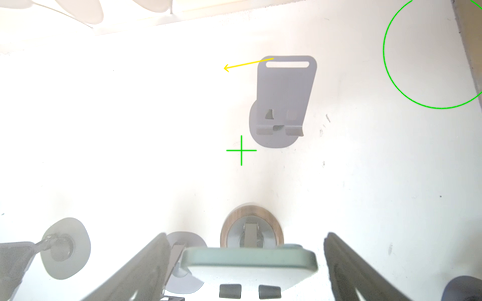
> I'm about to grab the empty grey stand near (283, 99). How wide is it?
58 mm
